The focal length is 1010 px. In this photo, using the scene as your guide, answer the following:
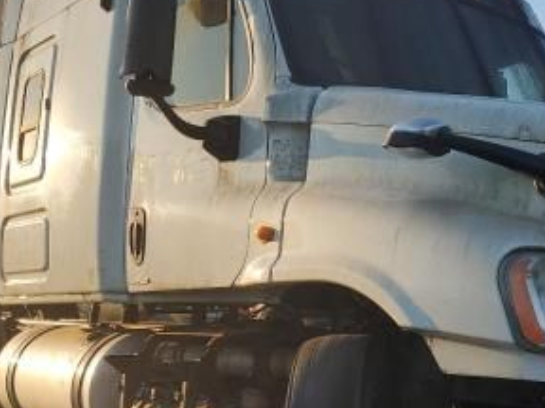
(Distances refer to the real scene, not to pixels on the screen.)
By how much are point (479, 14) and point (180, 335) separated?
2346mm

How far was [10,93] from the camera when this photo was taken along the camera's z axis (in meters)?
7.41

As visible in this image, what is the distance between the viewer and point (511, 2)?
5715 millimetres

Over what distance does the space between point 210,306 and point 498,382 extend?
178 cm

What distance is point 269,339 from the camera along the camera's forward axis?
15.5 feet

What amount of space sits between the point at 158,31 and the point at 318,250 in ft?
3.76

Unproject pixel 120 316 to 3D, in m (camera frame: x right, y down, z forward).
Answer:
(-0.87, 0.64, 5.83)

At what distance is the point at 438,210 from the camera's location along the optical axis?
3694mm

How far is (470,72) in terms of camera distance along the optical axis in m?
4.97

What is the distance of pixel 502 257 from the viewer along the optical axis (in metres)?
3.40

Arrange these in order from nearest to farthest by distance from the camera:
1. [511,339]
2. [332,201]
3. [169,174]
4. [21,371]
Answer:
1. [511,339]
2. [332,201]
3. [169,174]
4. [21,371]

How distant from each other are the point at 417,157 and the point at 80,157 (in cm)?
268

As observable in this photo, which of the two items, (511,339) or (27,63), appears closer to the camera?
(511,339)

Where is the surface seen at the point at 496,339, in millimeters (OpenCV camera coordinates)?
(752, 454, 3327)

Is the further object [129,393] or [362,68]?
[129,393]

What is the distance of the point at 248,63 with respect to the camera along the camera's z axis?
466 centimetres

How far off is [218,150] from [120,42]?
1.44m

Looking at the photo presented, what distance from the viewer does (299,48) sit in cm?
454

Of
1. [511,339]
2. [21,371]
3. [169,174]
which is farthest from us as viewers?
[21,371]

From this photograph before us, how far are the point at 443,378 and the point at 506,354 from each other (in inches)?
22.6

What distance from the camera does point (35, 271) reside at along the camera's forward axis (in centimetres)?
661

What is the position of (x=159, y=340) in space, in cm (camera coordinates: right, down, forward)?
(-61, 75, 556)

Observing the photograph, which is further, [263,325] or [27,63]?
[27,63]
